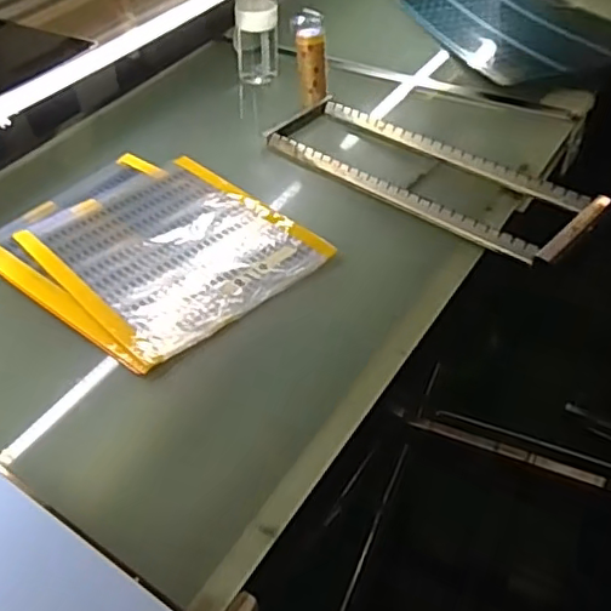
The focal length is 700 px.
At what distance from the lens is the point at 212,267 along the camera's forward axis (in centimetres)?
102.5

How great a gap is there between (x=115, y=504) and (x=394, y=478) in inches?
17.17

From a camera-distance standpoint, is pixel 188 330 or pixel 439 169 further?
pixel 439 169

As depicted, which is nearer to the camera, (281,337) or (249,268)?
(281,337)

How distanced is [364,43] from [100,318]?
1.64 meters

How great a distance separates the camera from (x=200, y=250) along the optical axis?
105.7cm

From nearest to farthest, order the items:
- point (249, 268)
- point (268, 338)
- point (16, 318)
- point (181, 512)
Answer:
point (181, 512), point (268, 338), point (249, 268), point (16, 318)

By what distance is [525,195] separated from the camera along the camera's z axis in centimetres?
119.7

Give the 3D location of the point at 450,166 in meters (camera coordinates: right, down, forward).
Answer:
(0.233, -0.233, 1.208)

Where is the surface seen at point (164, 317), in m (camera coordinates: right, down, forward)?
(-0.196, 0.016, 0.936)

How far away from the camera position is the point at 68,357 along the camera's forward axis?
3.954 ft

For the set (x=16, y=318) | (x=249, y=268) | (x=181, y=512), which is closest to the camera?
(x=181, y=512)

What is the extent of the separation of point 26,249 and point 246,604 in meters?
0.62

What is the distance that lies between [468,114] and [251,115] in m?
0.44

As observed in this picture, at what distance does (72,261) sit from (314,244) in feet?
1.20

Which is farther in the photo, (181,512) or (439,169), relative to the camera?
(439,169)

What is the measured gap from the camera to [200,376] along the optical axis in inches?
34.53

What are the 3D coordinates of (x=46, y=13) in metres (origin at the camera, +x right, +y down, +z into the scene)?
(-0.359, -0.403, 0.908)

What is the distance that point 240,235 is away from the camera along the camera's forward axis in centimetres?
107.9

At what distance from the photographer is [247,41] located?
4.635 feet

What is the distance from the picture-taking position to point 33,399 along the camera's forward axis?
1184 millimetres

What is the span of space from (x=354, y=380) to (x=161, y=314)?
273mm

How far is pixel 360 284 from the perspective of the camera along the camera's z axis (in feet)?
3.23
